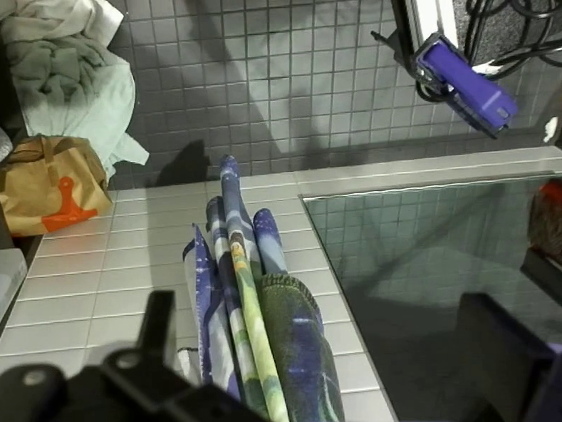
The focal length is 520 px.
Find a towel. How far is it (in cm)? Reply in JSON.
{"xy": [73, 79], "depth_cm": 113.8}
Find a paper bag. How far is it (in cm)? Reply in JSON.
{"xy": [50, 182], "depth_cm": 105.5}
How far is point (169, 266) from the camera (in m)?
1.081
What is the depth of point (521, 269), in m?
1.680
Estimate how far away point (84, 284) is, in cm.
104.4
